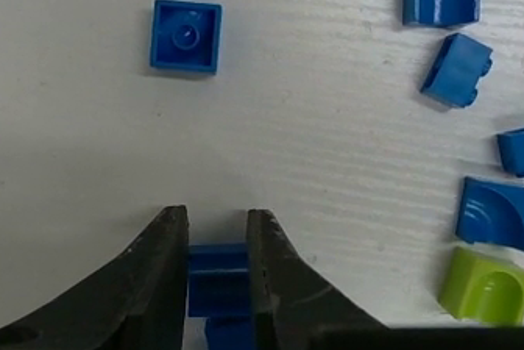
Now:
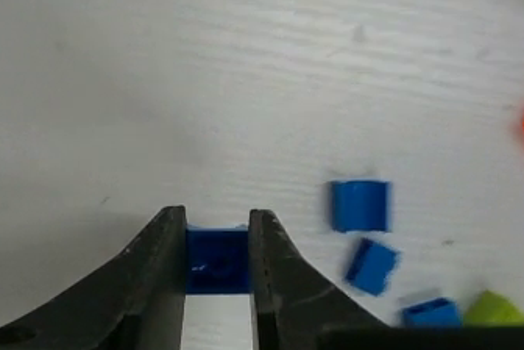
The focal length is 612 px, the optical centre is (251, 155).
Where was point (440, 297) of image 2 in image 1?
out of view
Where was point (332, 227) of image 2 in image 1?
[403, 21]
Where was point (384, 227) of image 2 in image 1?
[473, 18]
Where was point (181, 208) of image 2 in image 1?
on the gripper
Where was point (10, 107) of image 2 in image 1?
out of view
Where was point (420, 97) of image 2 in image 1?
out of view
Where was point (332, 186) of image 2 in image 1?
out of view
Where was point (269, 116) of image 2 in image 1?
out of view
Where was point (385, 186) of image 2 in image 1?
out of view
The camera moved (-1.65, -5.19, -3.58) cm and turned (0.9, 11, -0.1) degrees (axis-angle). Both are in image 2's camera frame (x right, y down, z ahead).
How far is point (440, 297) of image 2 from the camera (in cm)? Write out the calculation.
Same point in image 1: out of view, so can't triangulate
Depth by eye ≈ 19.9 cm
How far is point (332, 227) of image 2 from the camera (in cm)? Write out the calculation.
Same point in image 1: (403, 21)
Lens distortion: small
Without the rotation = (403, 21) rotated by (-0.9, -11, 0.1) degrees = (282, 35)
Parallax in y = 35 - 227 = -192 px
Pixels from centre = 35 - 155 = -120 px
Depth = (focal length × move down - pixels from centre × move ahead) / parallax = (612 × (-5.19) - (-120) × (-3.58)) / (-192) = (-3176.28 - 429.6) / (-192) = -3605.88 / (-192) = 18.8 cm
